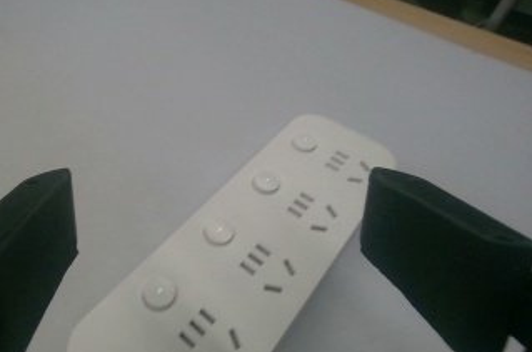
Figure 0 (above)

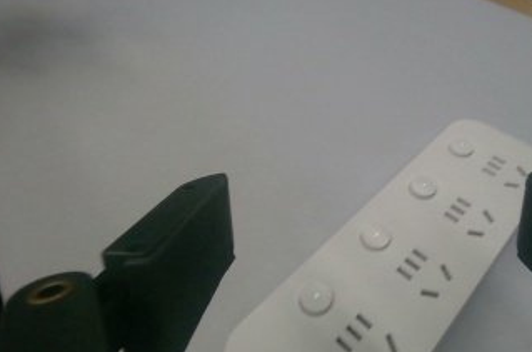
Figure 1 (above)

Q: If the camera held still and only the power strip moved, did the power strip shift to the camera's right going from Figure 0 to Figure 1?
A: yes
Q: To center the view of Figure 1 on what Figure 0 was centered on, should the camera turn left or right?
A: right
